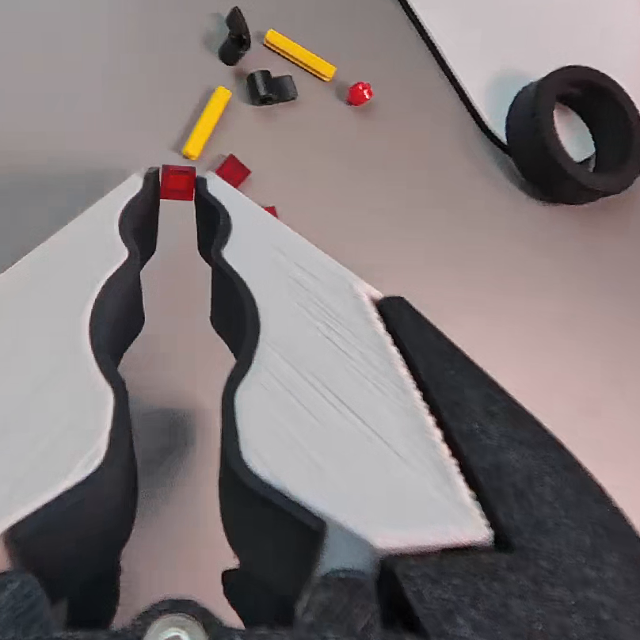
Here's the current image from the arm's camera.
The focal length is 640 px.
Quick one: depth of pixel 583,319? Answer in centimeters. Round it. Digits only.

22

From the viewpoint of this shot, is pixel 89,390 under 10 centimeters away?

Yes

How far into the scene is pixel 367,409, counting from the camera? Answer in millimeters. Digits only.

84

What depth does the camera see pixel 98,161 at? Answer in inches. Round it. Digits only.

6

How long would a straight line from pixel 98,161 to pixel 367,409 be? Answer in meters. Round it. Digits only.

0.11

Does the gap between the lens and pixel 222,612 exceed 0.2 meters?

No

